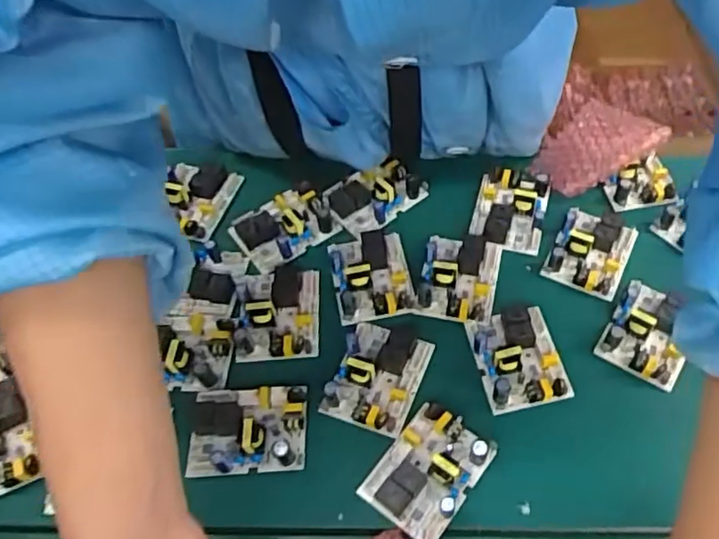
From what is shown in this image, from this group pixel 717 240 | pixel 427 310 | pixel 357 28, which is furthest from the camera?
pixel 427 310

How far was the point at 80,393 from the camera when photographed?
0.950ft

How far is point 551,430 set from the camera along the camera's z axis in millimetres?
460

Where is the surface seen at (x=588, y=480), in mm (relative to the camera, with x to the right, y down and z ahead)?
(176, 162, 440)

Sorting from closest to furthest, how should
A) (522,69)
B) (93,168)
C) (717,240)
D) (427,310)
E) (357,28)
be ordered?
1. (717,240)
2. (357,28)
3. (93,168)
4. (522,69)
5. (427,310)

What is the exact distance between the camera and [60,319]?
0.292m

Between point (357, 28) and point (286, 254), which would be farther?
point (286, 254)

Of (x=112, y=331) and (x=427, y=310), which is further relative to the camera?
(x=427, y=310)

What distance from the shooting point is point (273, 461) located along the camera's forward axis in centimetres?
42.9

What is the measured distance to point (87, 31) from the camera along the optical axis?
1.008 ft

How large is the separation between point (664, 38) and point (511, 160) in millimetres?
609

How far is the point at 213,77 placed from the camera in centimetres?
48.8

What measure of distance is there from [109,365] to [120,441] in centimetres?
3.6

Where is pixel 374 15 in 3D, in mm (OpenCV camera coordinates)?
(8, -108, 267)

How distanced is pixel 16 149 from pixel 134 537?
0.591 ft

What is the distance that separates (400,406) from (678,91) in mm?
783

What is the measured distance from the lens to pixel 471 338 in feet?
1.536

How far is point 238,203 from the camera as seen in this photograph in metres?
0.586

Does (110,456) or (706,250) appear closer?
(706,250)

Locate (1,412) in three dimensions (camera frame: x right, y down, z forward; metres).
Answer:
(-0.250, 0.102, 0.461)

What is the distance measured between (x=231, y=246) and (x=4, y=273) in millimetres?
291

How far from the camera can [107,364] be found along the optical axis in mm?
300

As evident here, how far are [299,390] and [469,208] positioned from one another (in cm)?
22.5
